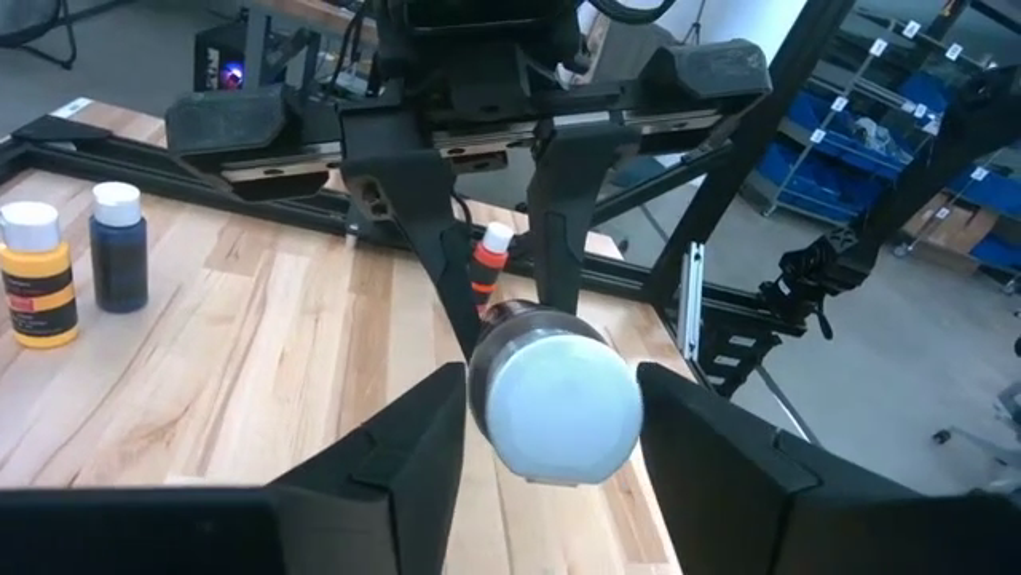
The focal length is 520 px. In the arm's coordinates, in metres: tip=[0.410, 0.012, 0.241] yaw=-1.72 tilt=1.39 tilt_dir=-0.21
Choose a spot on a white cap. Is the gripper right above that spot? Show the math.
White cap: at (565, 393)
Going straight down, the gripper lands at: (561, 382)
Offset right in the picture ~ -0.005 m
Offset up in the picture ~ -0.018 m
Picture right, in the arm's axes = (cos(yaw), sin(yaw)) = (cos(-1.72), sin(-1.72)) = (-0.149, -0.989)
Picture up, in the arm's axes = (-sin(yaw), cos(yaw)) = (0.989, -0.149)
Move = offset right * picture right + offset up * picture up = -0.005 * (-0.149, -0.989) + (-0.018) * (0.989, -0.149) = (-0.017, 0.008) m
New position = tip + move = (0.410, 0.012) + (-0.017, 0.008) = (0.393, 0.020) m
Length of the move = sqrt((-0.017)**2 + 0.008**2) = 0.019 m
Lined up (within 0.02 m)? 0.019 < 0.02, so yes
